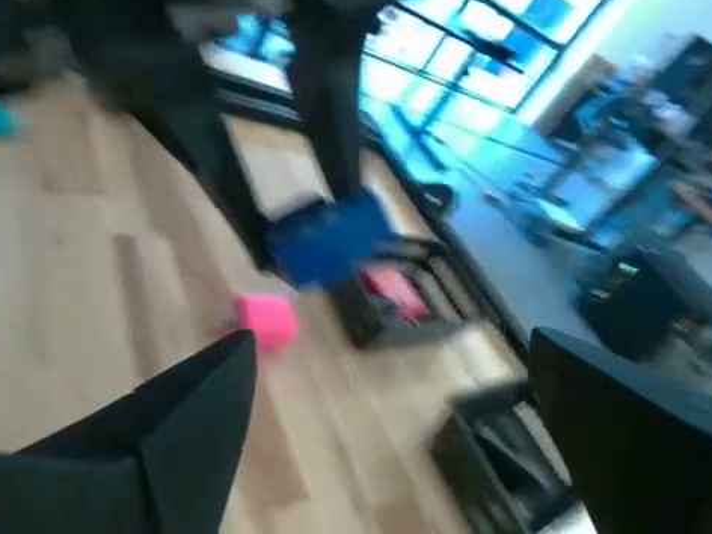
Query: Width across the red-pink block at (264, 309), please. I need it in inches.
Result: 1.8 inches.
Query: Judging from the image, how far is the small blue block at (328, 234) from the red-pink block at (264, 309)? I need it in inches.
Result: 9.2 inches.
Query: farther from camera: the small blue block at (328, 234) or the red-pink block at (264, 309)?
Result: The red-pink block.
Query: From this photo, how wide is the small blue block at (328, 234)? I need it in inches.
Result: 1.4 inches.
